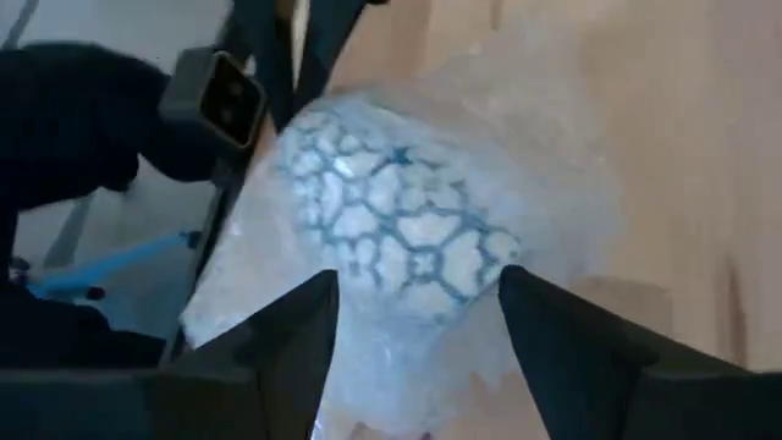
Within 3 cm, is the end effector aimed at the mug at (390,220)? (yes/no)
yes
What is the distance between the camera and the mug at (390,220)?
12 cm
